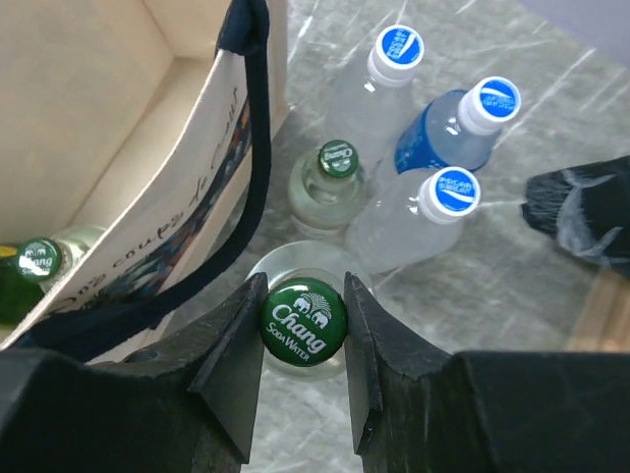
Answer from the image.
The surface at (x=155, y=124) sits 16.8 in from the camera.
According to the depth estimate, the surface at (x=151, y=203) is 7.1 in from the camera.
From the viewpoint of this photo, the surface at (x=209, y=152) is 8.5 in away.
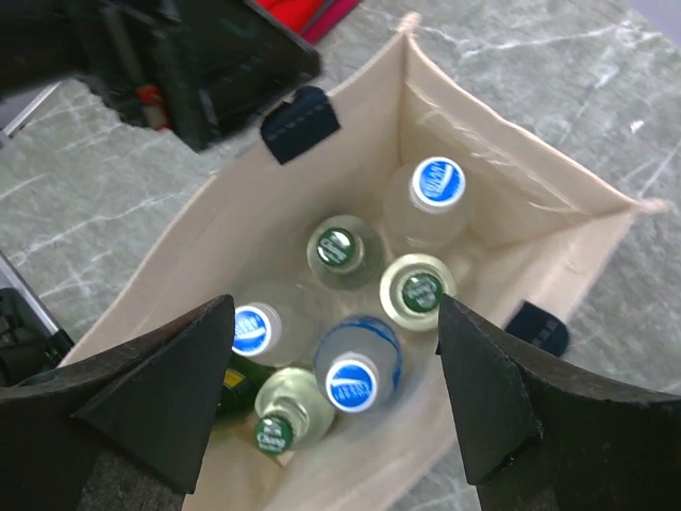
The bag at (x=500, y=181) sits 9.0 in from the camera.
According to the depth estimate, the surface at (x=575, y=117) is 17.3 in from the camera.
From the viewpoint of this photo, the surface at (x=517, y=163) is 8.1 in away.
